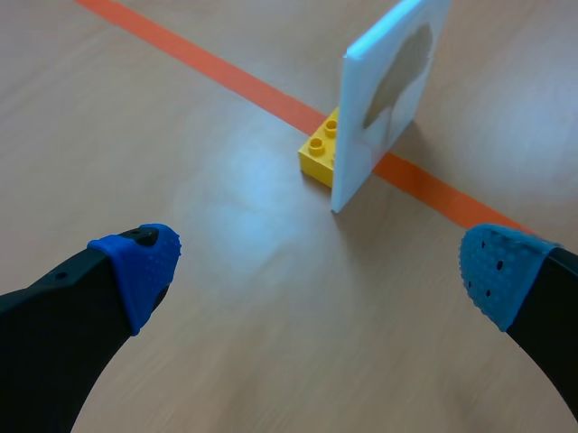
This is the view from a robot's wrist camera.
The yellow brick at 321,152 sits 198 millimetres from the camera.
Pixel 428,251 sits 189 millimetres from the camera.
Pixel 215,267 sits 192 millimetres from the camera.
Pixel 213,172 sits 215 millimetres from the camera.
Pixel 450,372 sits 166 millimetres from the camera.
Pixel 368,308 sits 180 millimetres from the camera.
